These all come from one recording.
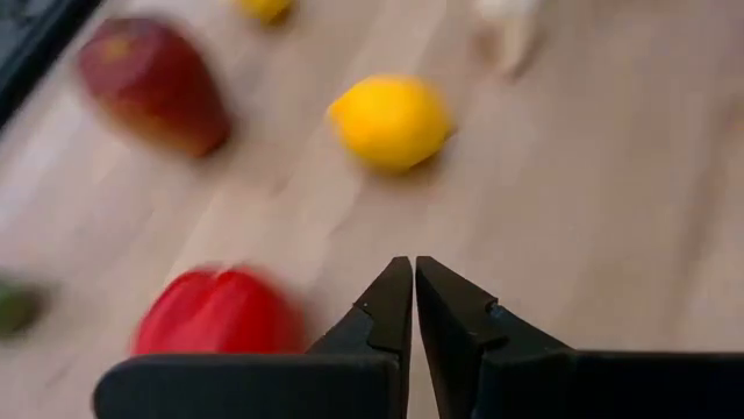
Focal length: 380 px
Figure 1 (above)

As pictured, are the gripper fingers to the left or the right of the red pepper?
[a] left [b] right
b
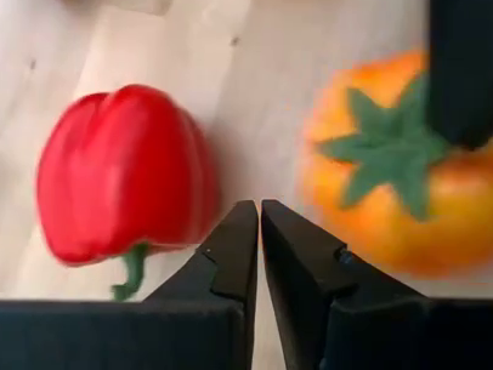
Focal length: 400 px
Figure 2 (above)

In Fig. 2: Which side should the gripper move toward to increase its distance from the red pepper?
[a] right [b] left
a
